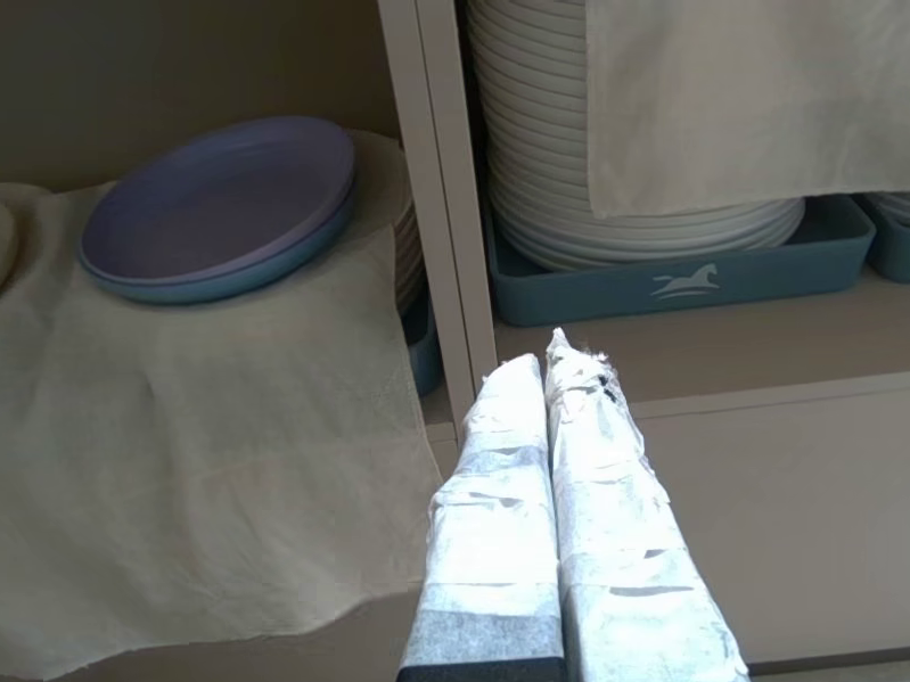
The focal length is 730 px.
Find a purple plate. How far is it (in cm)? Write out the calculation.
Location: (224, 203)
Edges: (80, 249), (353, 158)
Apparent size = √((353 - 80)² + (249 - 158)²) = 288 px
True size ≈ 18.9 cm
Depth = focal length · true size / apparent size = 730 · 18.9 / 288 = 47.9 cm
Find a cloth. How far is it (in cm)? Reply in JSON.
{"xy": [129, 476], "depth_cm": 45.6}
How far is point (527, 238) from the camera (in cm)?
49.2
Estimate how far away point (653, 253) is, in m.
0.47
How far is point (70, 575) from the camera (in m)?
0.48
